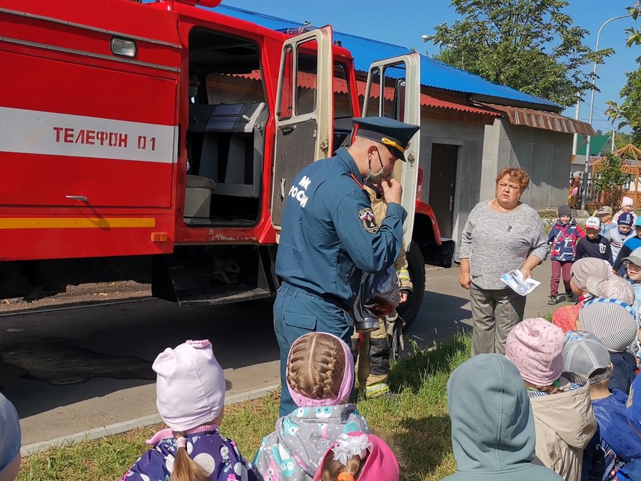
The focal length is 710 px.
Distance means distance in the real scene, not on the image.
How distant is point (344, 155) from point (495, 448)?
67.6 inches

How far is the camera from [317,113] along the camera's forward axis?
18.1 feet

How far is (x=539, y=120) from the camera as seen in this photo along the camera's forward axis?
18.1m

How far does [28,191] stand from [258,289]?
2.27 metres

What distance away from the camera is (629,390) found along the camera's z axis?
10.6 ft

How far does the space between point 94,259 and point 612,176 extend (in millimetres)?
25996

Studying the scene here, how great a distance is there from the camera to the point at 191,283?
6.00 meters

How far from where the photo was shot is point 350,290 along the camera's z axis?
3191mm

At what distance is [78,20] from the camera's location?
441 centimetres

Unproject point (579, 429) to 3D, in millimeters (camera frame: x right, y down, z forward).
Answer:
(842, 614, 2361)

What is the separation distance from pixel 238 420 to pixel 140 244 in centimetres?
140

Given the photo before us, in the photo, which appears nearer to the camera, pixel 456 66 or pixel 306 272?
pixel 306 272

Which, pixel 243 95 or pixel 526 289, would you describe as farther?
pixel 243 95

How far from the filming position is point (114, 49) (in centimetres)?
464

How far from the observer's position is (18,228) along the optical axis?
429 centimetres

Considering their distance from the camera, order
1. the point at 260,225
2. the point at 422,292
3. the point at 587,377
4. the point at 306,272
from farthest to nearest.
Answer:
1. the point at 422,292
2. the point at 260,225
3. the point at 306,272
4. the point at 587,377

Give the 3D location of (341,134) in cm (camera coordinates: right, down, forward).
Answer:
(17, -89, 599)

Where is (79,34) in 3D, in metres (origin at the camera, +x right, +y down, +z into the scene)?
(-1.51, -1.29, 4.43)

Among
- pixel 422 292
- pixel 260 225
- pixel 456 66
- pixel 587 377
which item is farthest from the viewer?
pixel 456 66

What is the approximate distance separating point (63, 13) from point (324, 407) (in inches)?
131

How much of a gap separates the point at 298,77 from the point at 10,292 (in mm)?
2920

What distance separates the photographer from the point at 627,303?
3.69 meters

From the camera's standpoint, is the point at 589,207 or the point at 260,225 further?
the point at 589,207
